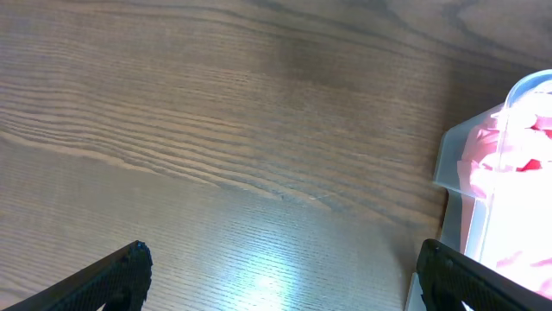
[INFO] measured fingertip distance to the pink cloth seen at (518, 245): 0.240 metres
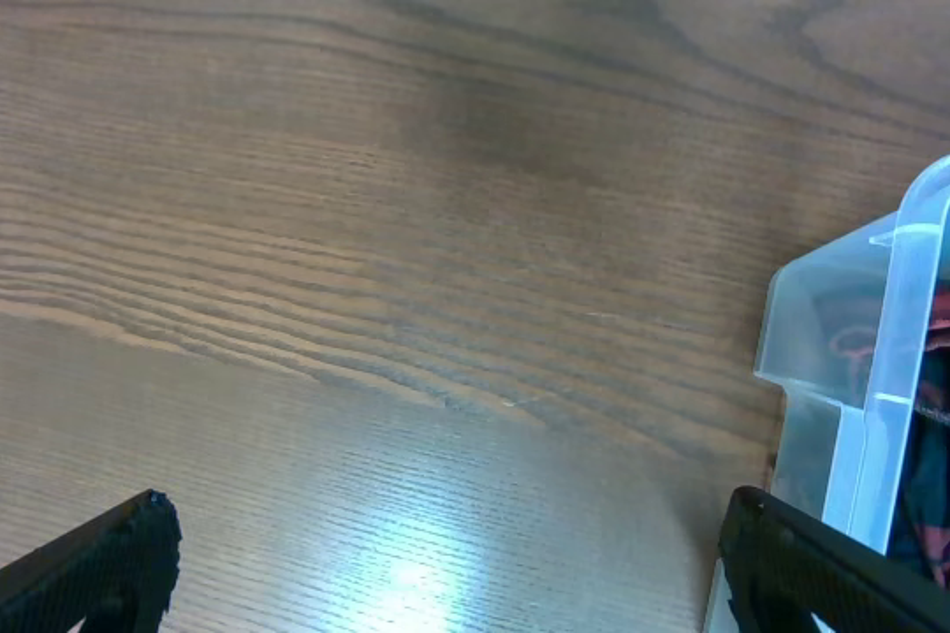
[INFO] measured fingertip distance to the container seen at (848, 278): 0.230 metres
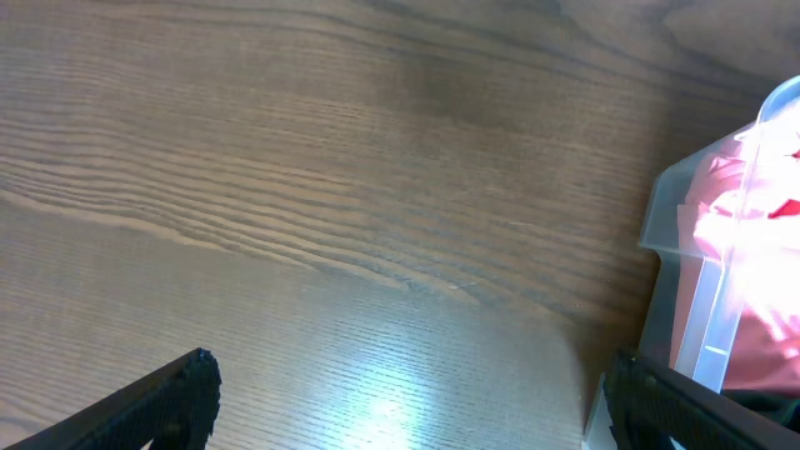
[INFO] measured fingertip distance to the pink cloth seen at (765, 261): 0.232 metres
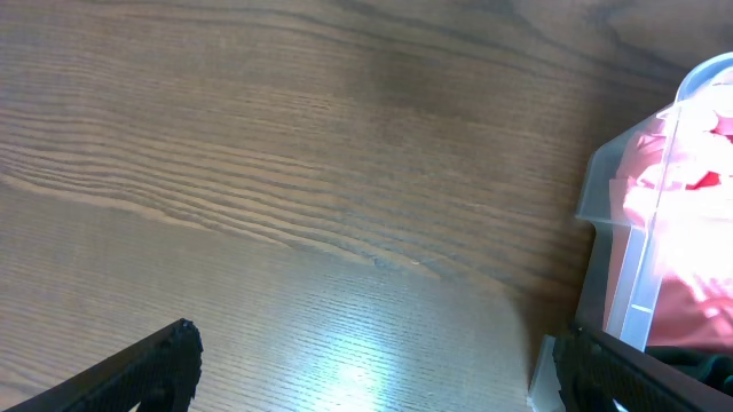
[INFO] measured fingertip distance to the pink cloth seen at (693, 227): 0.225 metres
